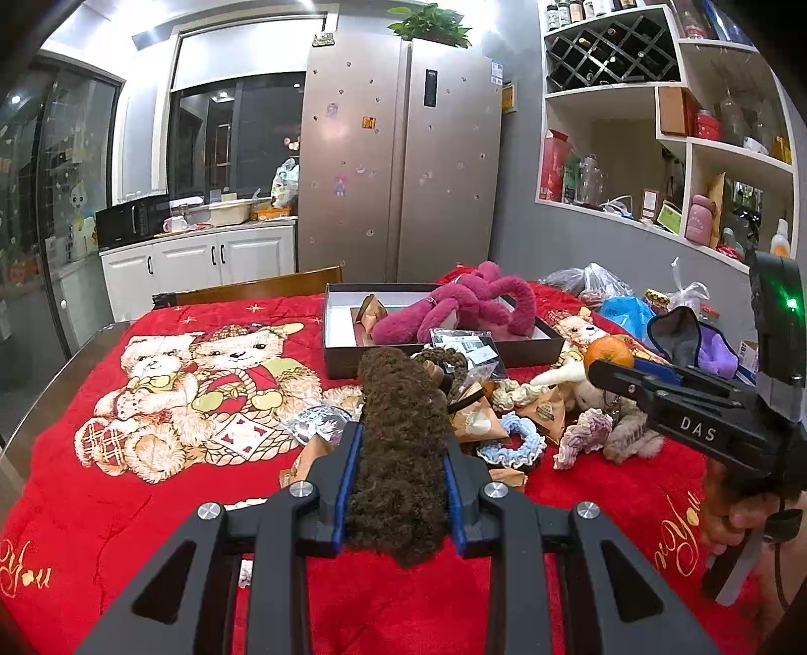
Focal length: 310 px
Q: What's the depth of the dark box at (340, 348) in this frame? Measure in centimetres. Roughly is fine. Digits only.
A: 32
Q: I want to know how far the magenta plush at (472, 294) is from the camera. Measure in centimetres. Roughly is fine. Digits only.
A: 42
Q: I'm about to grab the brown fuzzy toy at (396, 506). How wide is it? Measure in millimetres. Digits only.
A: 26
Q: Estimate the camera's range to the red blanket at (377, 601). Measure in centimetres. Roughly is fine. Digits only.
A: 14
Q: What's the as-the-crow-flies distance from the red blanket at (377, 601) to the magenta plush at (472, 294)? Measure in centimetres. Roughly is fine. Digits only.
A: 38
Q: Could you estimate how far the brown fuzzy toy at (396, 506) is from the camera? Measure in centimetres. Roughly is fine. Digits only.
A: 8
